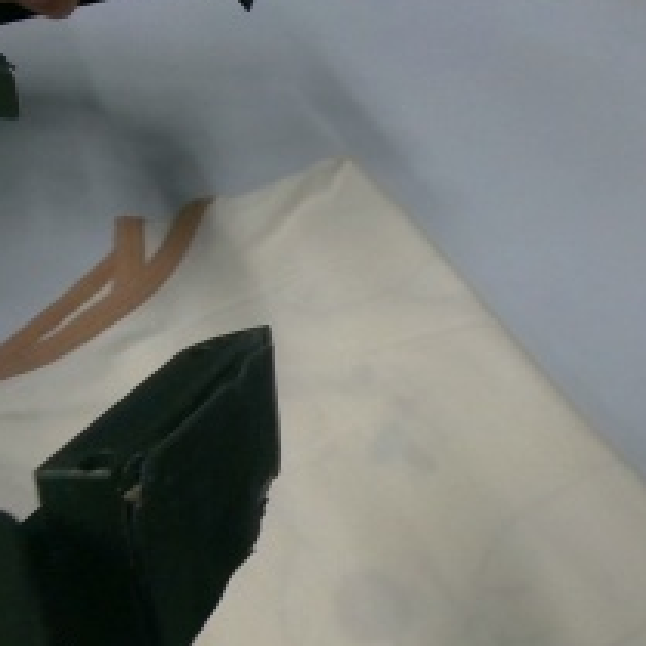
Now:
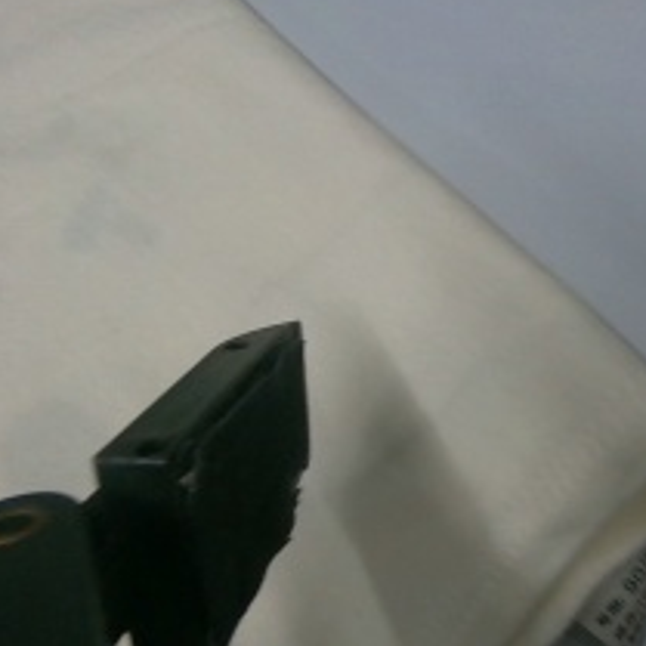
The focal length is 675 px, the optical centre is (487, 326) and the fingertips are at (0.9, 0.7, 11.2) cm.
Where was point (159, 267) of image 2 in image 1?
[437, 489]
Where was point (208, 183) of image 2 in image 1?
[469, 436]
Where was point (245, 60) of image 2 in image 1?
[494, 353]
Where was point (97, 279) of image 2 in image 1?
[394, 489]
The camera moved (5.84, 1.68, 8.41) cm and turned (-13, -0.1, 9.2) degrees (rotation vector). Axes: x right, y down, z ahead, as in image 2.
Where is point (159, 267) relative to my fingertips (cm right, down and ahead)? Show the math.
In image 1: (437, 489)
Lens distortion: small
With the camera's turn undone = (437, 489) rotated by (13, 0.1, -9.2) degrees = (453, 339)
Disparity in x = 453 − 159 = 294 px
Pixels from centre = 453 − 487 = -34 px
Depth = (focal length × move right − pixels from centre × move ahead) ÷ disparity = (675 × 5.84 − (-34) × 8.41) ÷ 294 = (3942 − (-285.94)) ÷ 294 = 4227.94 ÷ 294 = 14.4 cm
Right of the camera = (x − centre x) × depth ÷ focal length = (159 − 487) × 14.4 ÷ 675 = -7.0 cm
Down from the camera = (y − centre y) × depth ÷ focal length = (267 − 326) × 14.4 ÷ 675 = -1.3 cm
Offset = (right, down, depth) − fingertips = (-7.0, -1.3, 14.4) − (0.9, 0.7, 11.2) = (-7.9, -2.0, 3.2) cm
Between the fingers? no
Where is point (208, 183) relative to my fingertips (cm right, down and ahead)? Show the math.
In image 1: (469, 436)
Lens distortion: small
With the camera's turn undone = (469, 436) rotated by (13, 0.1, -9.2) degrees = (476, 284)
Disparity in x = 476 − 208 = 268 px
Pixels from centre = 476 − 487 = -11 px
Depth = (focal length × move right − pixels from centre × move ahead) ÷ disparity = (675 × 5.84 − (-11) × 8.41) ÷ 268 = (3942 − (-92.51)) ÷ 268 = 4034.51 ÷ 268 = 15.1 cm
Right of the camera = (x − centre x) × depth ÷ focal length = (208 − 487) × 15.1 ÷ 675 = -6.2 cm
Down from the camera = (y − centre y) × depth ÷ focal length = (183 − 326) × 15.1 ÷ 675 = -3.2 cm
Offset = (right, down, depth) − fingertips = (-6.2, -3.2, 15.1) − (0.9, 0.7, 11.2) = (-7.1, -3.9, 3.9) cm
Between the fingers? no
